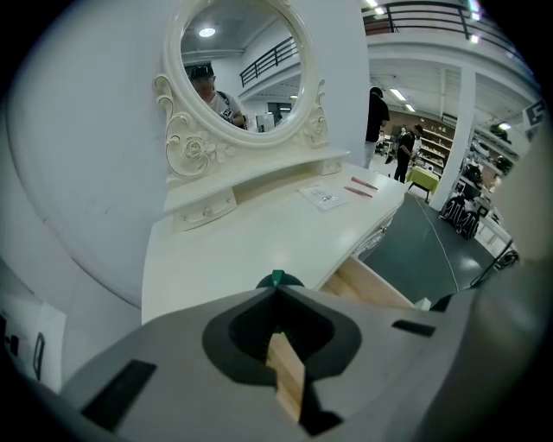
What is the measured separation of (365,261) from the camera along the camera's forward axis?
101.0 centimetres

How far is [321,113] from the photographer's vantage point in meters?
0.471

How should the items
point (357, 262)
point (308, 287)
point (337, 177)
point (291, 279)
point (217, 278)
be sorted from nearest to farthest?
1. point (291, 279)
2. point (308, 287)
3. point (217, 278)
4. point (357, 262)
5. point (337, 177)

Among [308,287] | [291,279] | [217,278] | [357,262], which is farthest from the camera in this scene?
[357,262]

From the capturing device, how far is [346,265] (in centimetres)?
31.1

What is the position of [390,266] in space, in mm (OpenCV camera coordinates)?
(1057, 400, 929)

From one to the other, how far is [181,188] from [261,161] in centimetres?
27.9

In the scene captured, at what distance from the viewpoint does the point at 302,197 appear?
40.6 centimetres

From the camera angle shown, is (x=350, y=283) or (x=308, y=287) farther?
(x=350, y=283)

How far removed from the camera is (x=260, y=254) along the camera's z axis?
0.842ft

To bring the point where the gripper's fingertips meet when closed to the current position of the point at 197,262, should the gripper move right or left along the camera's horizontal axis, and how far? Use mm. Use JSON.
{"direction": "left", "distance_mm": 174}

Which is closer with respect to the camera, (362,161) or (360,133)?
(360,133)

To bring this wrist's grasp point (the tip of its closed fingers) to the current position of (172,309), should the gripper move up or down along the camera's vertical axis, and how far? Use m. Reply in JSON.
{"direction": "down", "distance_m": 0.103}

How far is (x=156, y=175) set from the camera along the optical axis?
312 millimetres

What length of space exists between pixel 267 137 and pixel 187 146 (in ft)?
0.869

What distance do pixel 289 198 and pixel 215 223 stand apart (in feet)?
0.766

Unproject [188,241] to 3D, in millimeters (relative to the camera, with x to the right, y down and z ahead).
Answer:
(-221, 48, 300)

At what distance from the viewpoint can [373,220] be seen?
0.294 m

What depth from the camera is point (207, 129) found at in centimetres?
30.5

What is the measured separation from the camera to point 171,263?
24.9 centimetres

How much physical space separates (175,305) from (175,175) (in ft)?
1.136

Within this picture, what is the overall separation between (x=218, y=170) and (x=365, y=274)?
1.695 feet

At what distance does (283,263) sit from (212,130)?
40.7 cm

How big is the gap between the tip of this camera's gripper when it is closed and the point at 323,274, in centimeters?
13.2

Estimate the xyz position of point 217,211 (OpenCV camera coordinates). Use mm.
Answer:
(-158, -30, 342)

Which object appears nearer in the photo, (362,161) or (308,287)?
(308,287)

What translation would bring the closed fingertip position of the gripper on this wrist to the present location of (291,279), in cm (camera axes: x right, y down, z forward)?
(1.0, 0.6, 1.9)
